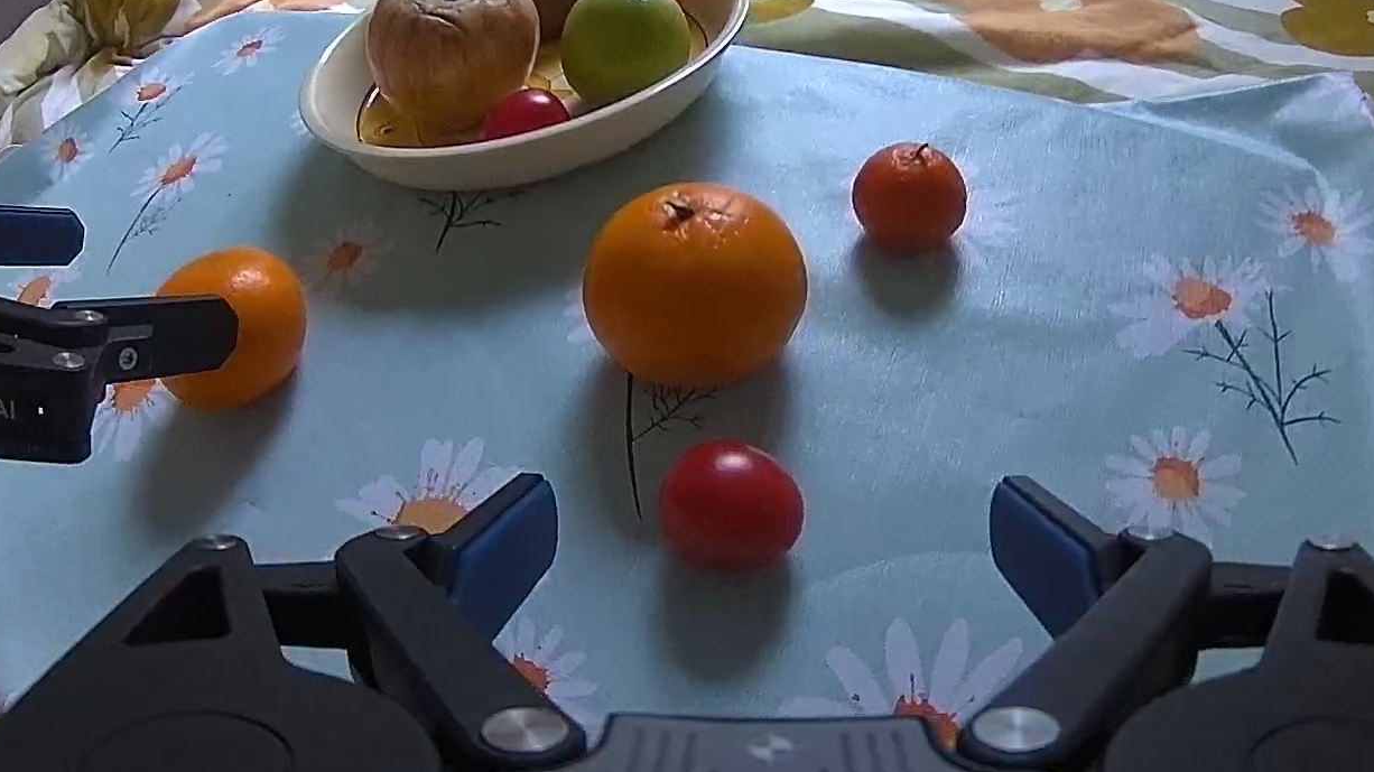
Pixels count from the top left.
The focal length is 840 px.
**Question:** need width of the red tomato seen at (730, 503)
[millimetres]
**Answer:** 34 millimetres.

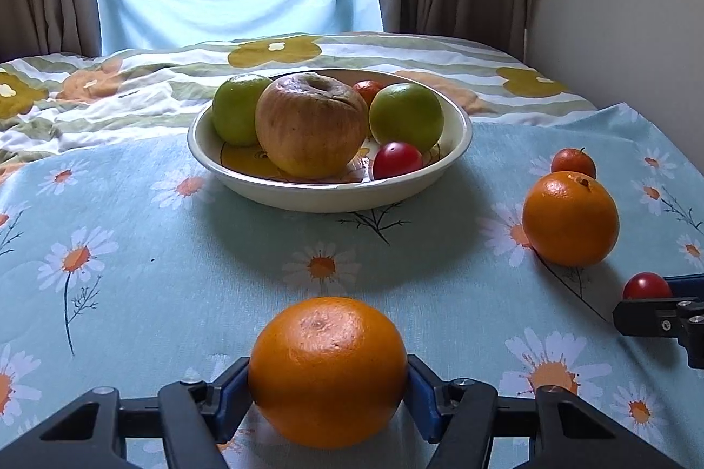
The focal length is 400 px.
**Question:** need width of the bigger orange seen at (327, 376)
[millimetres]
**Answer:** 51 millimetres.

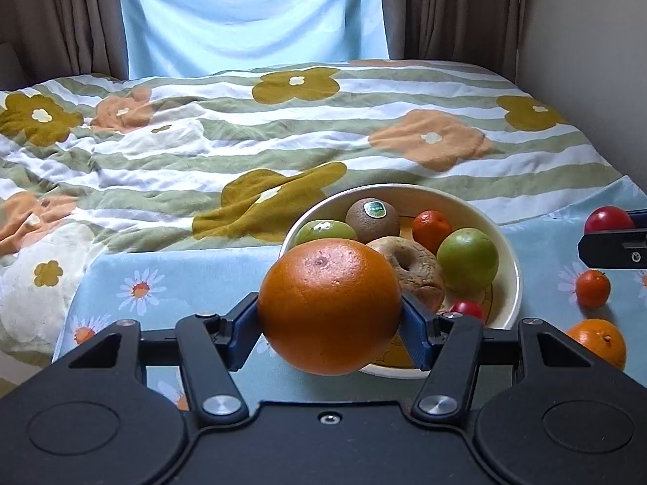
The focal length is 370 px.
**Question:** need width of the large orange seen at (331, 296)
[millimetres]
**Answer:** 50 millimetres.

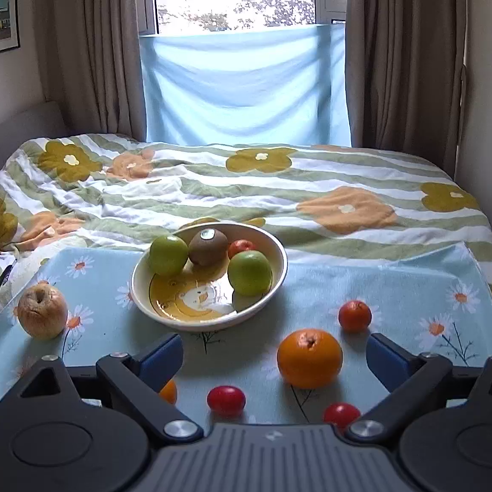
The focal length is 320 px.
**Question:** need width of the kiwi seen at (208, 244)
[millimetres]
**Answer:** 53 millimetres.

